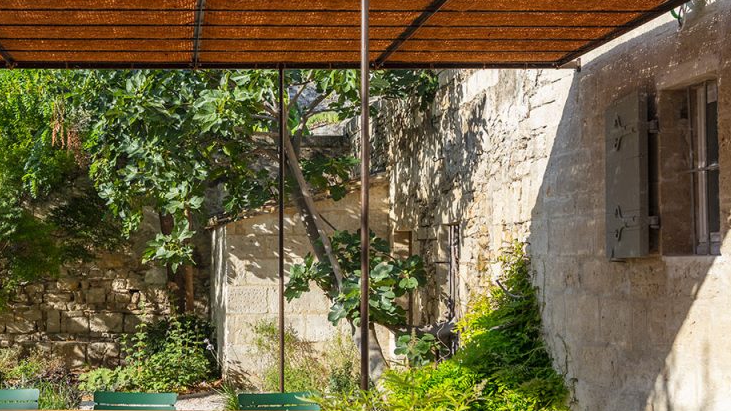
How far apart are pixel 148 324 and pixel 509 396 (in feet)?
19.6

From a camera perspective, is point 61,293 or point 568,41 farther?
point 61,293

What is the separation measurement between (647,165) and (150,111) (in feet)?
16.6

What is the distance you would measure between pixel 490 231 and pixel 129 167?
12.1 ft

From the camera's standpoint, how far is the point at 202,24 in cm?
538

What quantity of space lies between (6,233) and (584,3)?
7475 mm

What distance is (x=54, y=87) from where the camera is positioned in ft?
33.0

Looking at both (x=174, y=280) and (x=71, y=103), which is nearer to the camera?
(x=71, y=103)

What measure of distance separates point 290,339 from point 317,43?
461 cm

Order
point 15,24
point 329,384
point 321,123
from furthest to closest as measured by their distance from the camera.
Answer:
point 321,123 > point 329,384 > point 15,24

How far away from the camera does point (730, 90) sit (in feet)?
15.9

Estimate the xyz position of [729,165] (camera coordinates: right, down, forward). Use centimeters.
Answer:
(174, -19, 484)

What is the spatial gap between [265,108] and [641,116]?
436 centimetres

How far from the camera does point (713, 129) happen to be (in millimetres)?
5282

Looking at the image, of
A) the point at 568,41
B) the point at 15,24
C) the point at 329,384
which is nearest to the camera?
the point at 15,24

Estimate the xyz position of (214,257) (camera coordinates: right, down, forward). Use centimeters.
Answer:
(-188, 65, 1143)

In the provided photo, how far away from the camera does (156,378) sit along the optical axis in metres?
10.3

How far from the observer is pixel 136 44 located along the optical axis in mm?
5790

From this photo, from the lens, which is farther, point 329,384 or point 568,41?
point 329,384

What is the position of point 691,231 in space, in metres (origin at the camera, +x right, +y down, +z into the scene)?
(1.74, 0.15, 5.38)

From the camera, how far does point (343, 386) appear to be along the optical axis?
9.19 m

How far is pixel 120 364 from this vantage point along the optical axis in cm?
1163

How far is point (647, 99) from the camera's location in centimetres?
557
